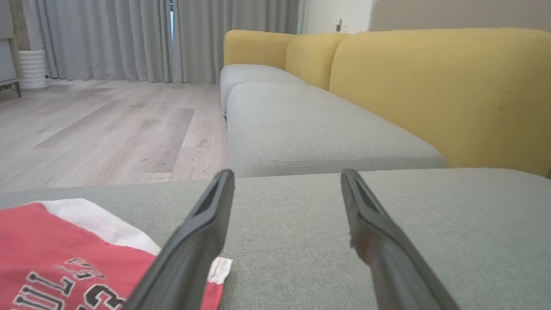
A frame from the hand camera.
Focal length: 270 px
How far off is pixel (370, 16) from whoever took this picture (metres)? 1.76 m.
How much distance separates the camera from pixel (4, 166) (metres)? 1.17 m.
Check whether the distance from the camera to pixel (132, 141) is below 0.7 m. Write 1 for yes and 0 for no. 0
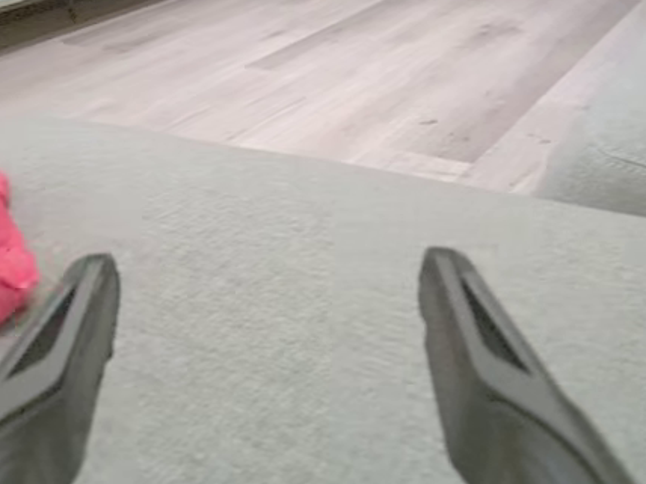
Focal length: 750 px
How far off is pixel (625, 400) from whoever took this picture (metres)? 0.24 m.
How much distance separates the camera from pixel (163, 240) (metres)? 0.34 m.
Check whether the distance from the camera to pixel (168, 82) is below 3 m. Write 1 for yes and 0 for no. 1
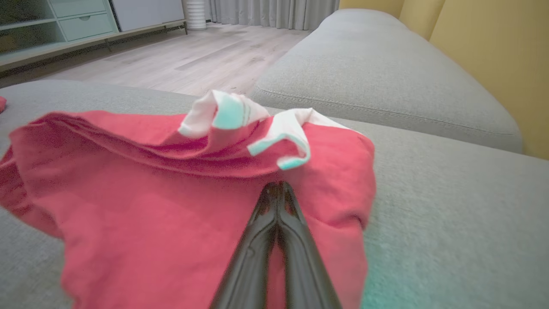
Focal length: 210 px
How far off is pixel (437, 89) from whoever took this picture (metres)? 0.40 m.
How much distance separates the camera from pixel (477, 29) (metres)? 0.64 m.
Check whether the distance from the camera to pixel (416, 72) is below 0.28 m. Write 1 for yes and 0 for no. 0
